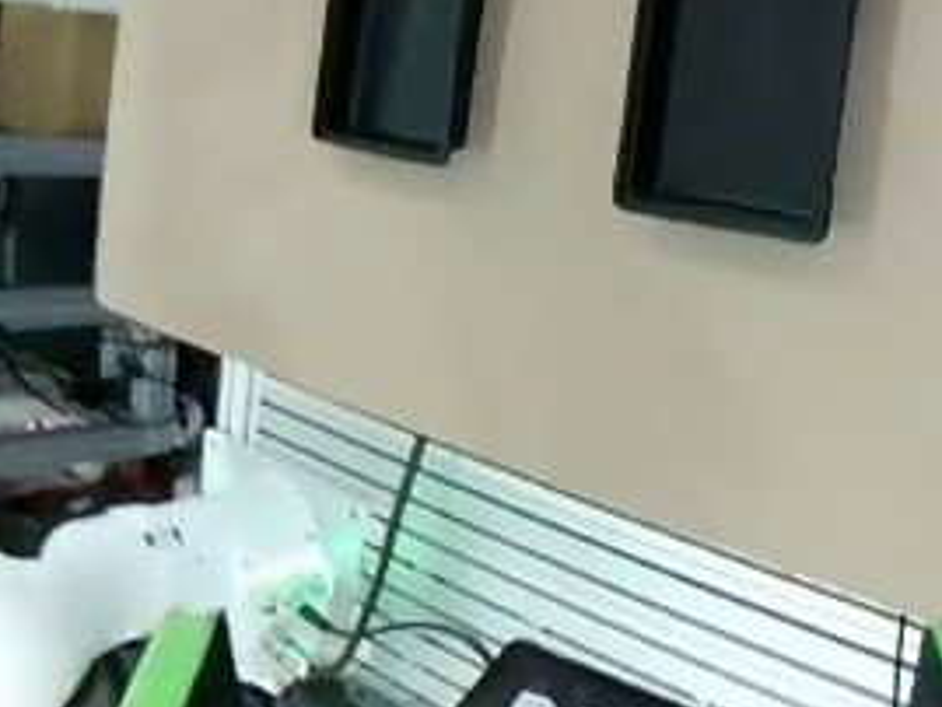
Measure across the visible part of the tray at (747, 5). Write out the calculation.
True size ≈ 12.5 cm
Edge pixels: (635, 42), (847, 69)
Size in pixels = √((847 − 635)² + (69 − 42)²) = 214 px
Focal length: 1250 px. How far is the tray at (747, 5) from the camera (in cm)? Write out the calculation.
Distance = focal length × true size ÷ size in pixels = 1250 × 12.5 ÷ 214 = 73.0 cm
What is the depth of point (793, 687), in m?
0.86
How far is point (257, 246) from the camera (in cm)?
97.7
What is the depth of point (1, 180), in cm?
261.8
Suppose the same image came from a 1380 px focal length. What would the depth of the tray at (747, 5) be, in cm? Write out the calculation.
Distance = focal length × true size ÷ size in pixels = 1380 × 12.5 ÷ 214 = 80.6 cm
